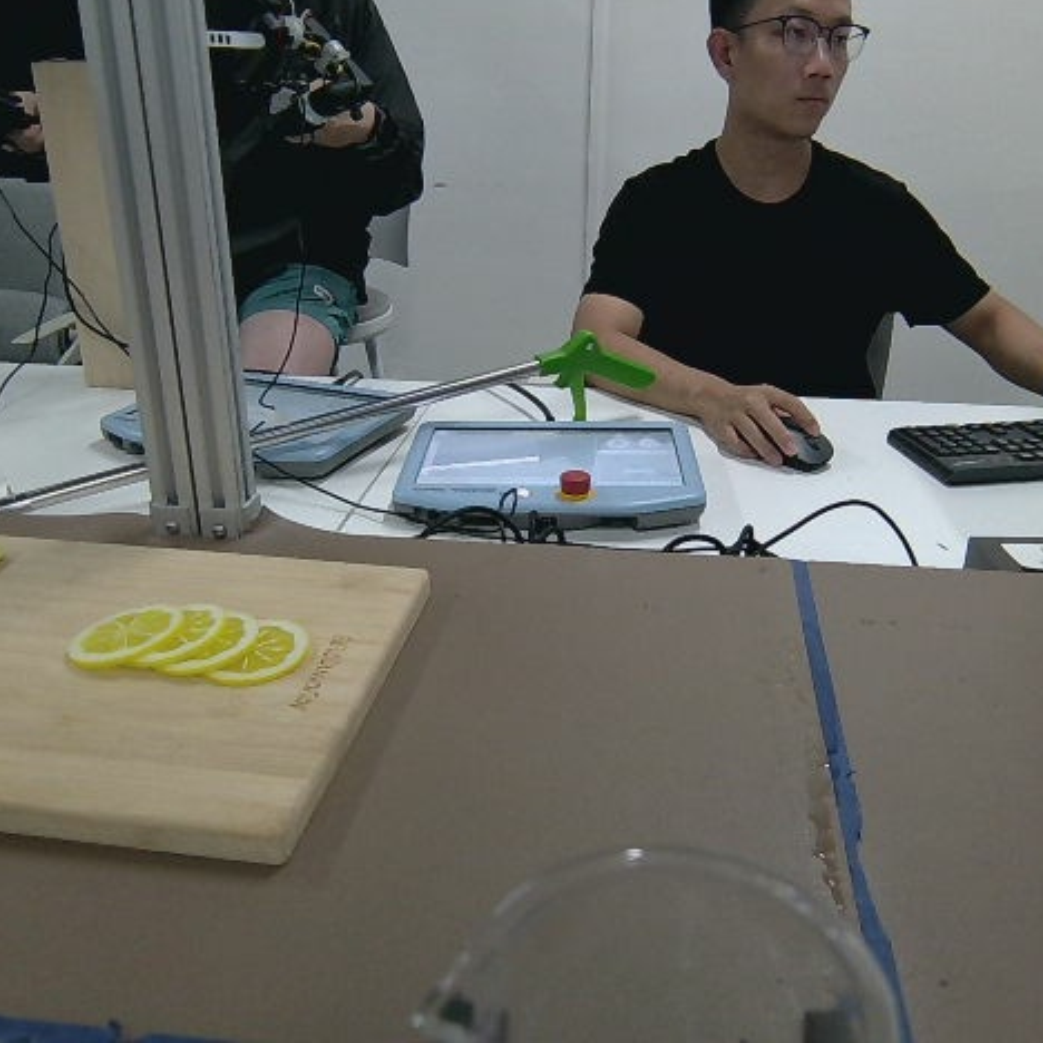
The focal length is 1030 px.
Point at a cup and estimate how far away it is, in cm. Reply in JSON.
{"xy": [589, 986], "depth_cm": 35.6}
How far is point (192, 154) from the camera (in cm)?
59.5
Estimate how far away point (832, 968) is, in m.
0.374
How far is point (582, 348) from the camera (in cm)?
117.2
